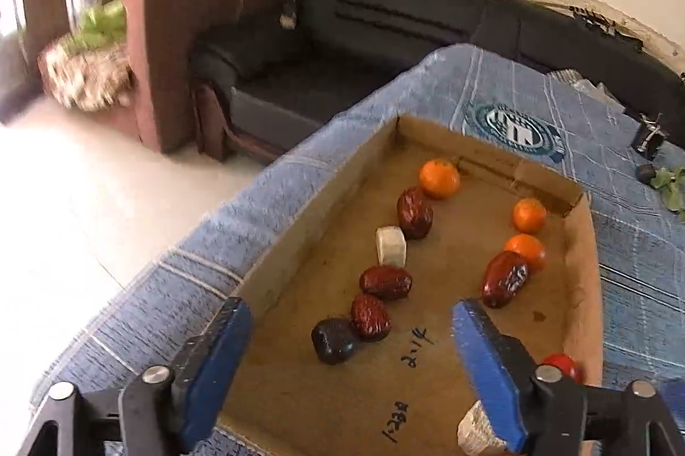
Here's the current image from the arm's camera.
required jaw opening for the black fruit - 2.3 cm
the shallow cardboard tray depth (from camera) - 16.2 cm
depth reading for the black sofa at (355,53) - 141.3 cm
